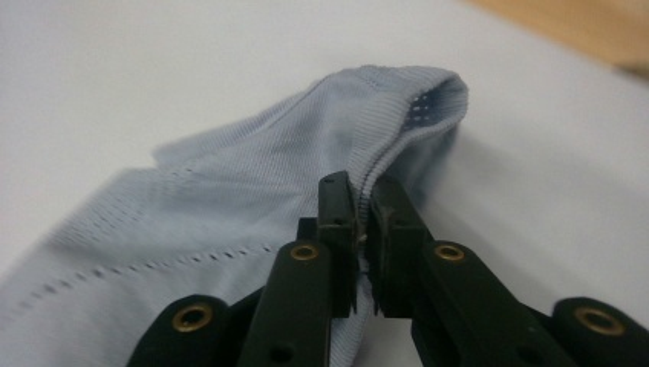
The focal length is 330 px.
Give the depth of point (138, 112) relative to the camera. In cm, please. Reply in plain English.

The distance between the lens and point (138, 112) is 18.4cm.

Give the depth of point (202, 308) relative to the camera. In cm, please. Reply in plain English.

The distance between the lens and point (202, 308) is 6.2cm.

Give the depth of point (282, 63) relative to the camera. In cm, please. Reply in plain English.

The distance between the lens and point (282, 63) is 18.3cm.

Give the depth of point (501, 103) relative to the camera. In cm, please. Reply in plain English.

The distance between the lens and point (501, 103) is 15.4cm.

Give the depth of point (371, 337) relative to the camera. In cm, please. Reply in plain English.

The distance between the lens and point (371, 337) is 10.0cm.

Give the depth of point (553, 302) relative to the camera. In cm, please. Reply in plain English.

The distance between the lens and point (553, 302) is 11.8cm.

